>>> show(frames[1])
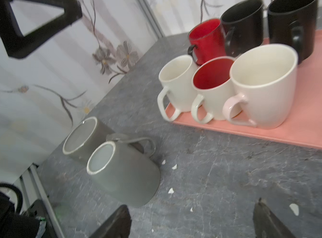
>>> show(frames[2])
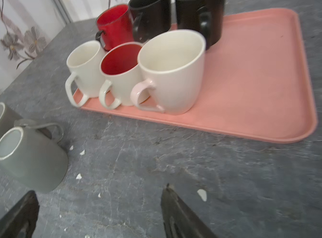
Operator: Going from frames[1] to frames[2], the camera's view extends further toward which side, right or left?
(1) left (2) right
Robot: 2
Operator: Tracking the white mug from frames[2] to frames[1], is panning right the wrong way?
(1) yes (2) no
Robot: 2
